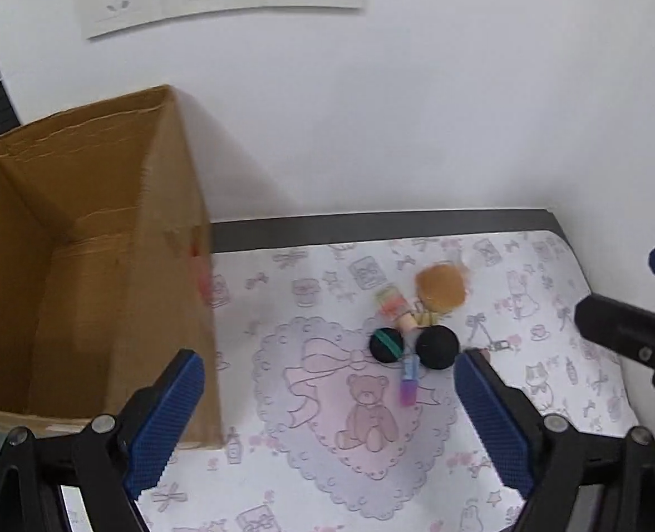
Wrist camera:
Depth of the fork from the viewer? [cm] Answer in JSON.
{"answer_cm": null}
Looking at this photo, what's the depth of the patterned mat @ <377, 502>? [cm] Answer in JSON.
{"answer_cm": 28.0}
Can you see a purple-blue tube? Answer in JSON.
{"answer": true}
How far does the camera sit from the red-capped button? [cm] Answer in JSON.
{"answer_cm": null}
